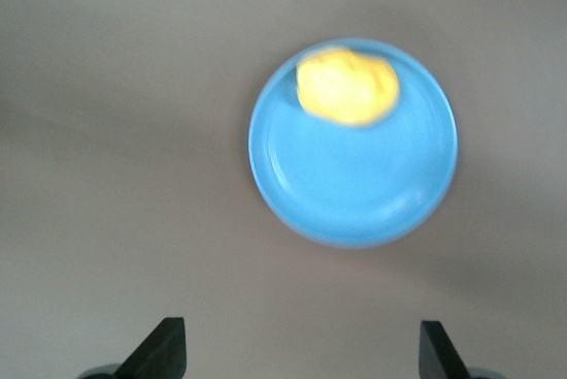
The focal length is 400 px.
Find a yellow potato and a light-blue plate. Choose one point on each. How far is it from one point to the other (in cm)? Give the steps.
Yellow potato: at (348, 88), depth ≈ 33.0 cm
Light-blue plate: at (346, 186), depth ≈ 40.5 cm
Offset across the image ≈ 8.2 cm
Depth offset = 40.5 − 33.0 = 7.5 cm
Straight-line distance = √(offset across the image² + depth offset²) = √(8.2² + 7.5²) = 11.1 cm
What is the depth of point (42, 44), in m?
0.385
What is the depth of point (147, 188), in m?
0.425
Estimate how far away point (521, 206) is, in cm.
41.2
